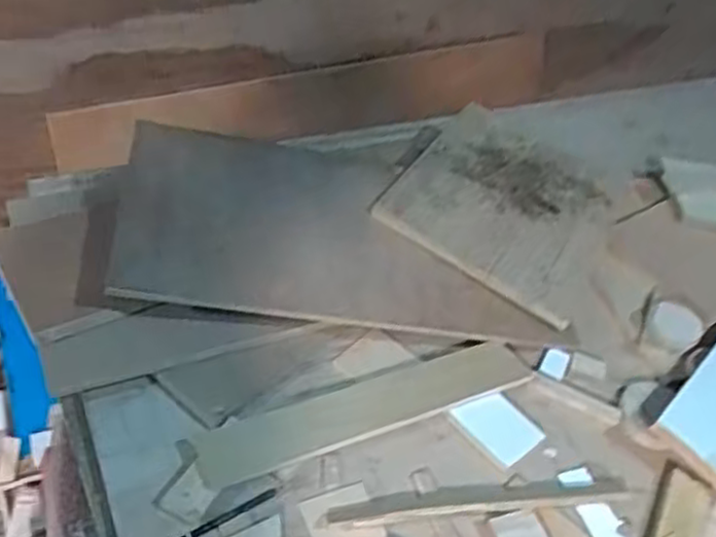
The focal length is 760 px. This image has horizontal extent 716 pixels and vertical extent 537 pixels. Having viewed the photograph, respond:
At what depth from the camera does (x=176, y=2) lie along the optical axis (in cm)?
147.6

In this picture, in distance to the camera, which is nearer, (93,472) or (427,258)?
(93,472)

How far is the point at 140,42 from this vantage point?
1.459 metres

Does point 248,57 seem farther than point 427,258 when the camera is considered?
Yes

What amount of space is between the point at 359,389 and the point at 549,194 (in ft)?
1.412

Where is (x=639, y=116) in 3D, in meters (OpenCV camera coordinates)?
(0.494, -0.266, 1.329)

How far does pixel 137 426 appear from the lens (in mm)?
796

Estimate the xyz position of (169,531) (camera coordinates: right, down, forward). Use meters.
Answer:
(-0.175, 0.244, 0.704)

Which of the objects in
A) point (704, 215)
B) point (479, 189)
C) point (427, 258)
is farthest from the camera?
point (704, 215)

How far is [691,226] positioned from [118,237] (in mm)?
805

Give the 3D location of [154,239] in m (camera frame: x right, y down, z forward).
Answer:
(-0.241, -0.035, 0.897)

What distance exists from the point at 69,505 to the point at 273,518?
24.4cm

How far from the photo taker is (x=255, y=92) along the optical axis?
171.0 cm

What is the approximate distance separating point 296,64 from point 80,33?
0.506 metres

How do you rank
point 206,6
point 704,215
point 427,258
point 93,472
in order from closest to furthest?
point 93,472, point 427,258, point 704,215, point 206,6

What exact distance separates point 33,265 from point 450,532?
2.011ft

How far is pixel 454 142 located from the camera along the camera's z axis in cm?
109.0

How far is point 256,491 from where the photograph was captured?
74.2 centimetres

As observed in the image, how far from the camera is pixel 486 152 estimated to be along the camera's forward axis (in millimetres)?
1088

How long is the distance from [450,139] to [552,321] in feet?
1.058

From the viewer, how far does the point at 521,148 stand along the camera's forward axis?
3.718 ft

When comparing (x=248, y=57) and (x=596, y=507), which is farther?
(x=248, y=57)

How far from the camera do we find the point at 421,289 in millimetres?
898
